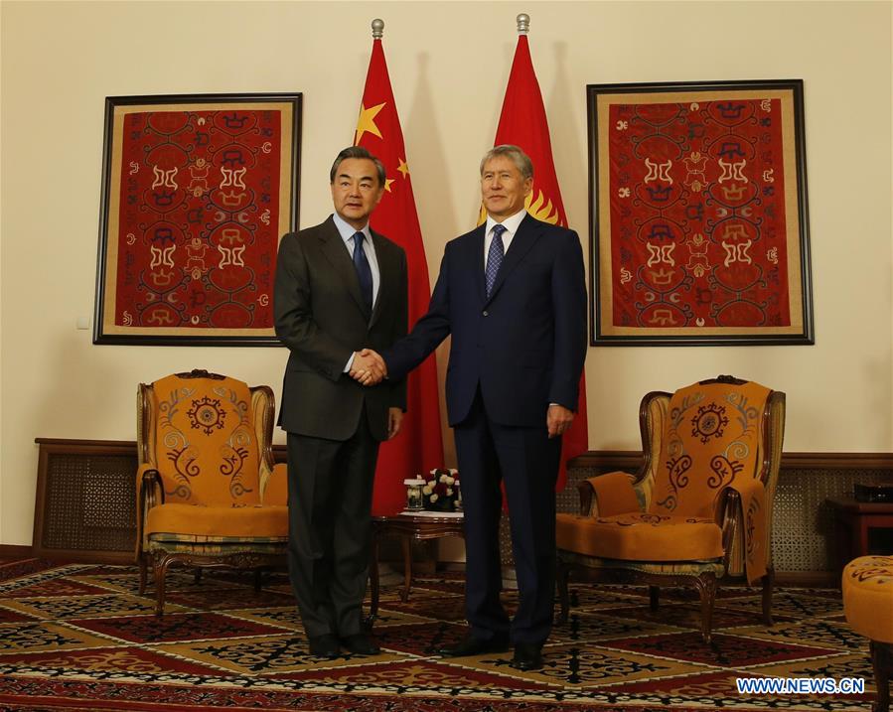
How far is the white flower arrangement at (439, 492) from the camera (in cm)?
407.4
